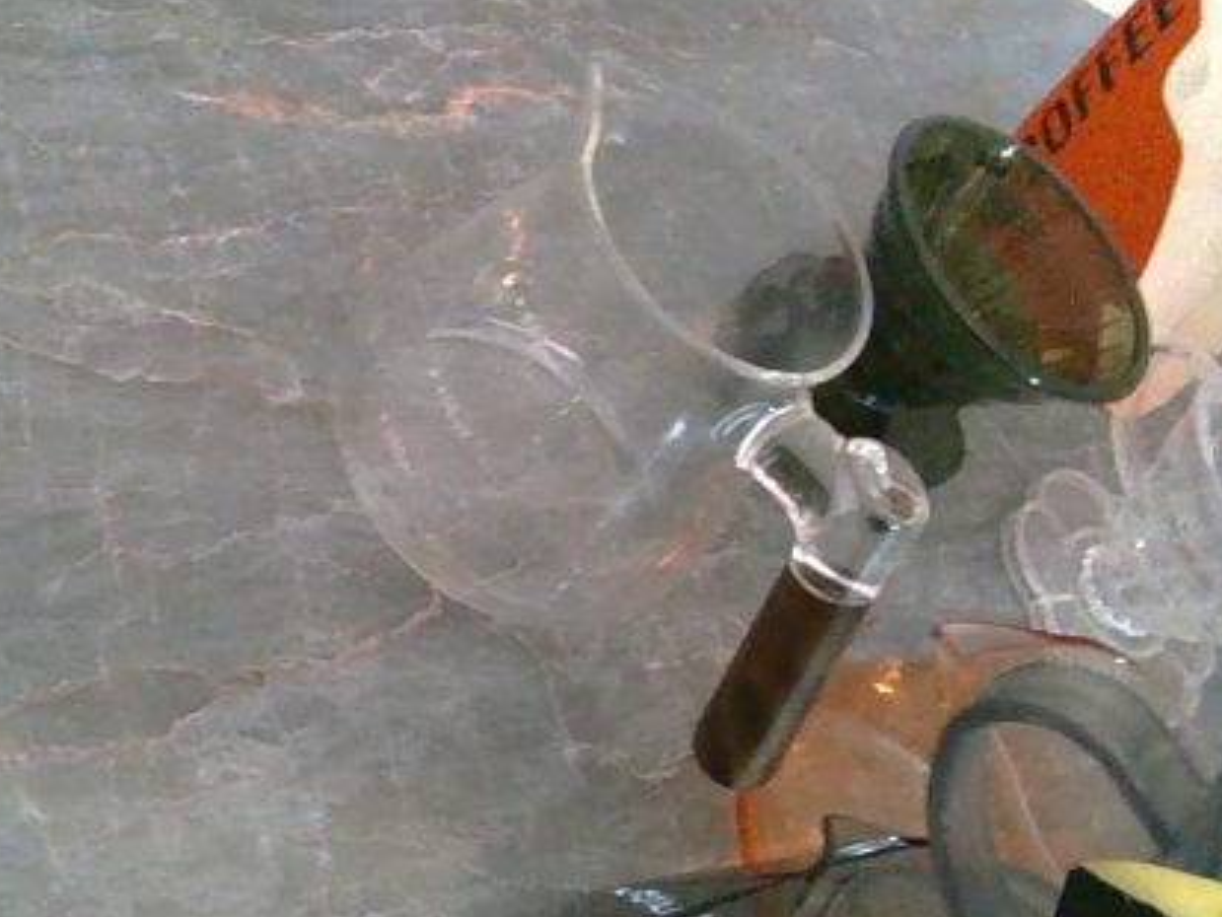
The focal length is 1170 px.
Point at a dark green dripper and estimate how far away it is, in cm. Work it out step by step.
Position in the image: (1010, 303)
Endpoints: (952, 474), (1047, 166)
Size in the image = √((1047 − 952)² + (474 − 166)²) = 322 px
Real size ≈ 10.9 cm
Depth = focal length × real size / size in the image = 1170 × 10.9 / 322 = 39.6 cm
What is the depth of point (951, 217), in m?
0.39
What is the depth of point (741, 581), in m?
0.36
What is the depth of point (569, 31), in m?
0.44
